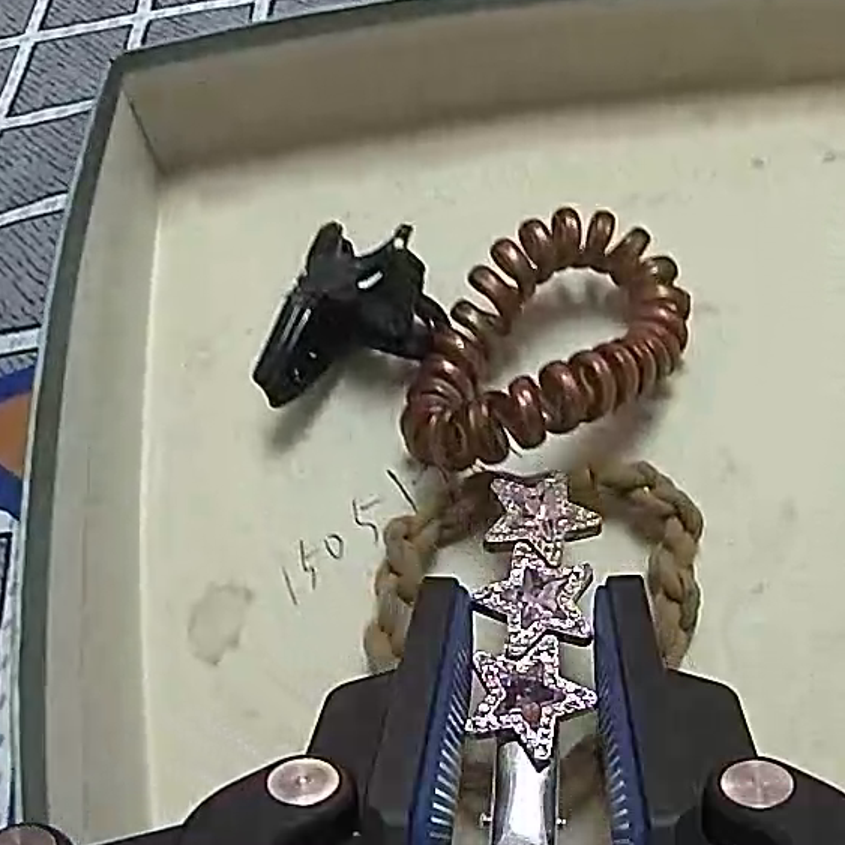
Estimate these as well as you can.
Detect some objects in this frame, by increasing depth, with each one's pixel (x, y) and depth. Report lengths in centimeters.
1. brown spiral hair tie: [449, 422]; 14.3 cm
2. tan braided bracelet: [638, 494]; 14.7 cm
3. black hair claw clip: [342, 299]; 15.6 cm

